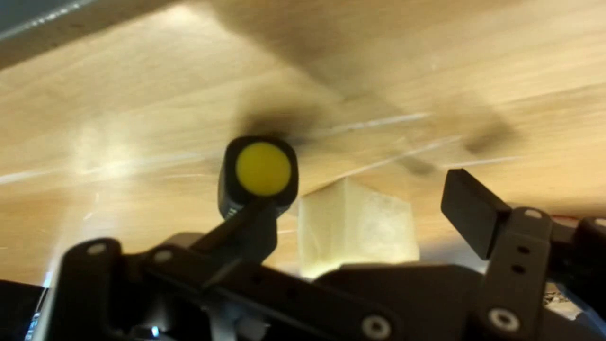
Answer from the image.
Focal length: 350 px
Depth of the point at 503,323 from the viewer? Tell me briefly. Roughly 6.8 cm.
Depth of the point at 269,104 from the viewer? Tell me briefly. Roughly 13.5 cm.
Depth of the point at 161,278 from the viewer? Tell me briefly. Roughly 8.7 cm.
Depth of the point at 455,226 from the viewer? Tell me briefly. Roughly 15.2 cm.
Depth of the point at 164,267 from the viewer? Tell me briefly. Roughly 9.0 cm.
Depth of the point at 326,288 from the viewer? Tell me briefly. Roughly 7.6 cm.
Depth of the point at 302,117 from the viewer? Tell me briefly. 14.2 cm from the camera.
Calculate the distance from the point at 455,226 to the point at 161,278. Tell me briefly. That's roughly 12.1 cm.
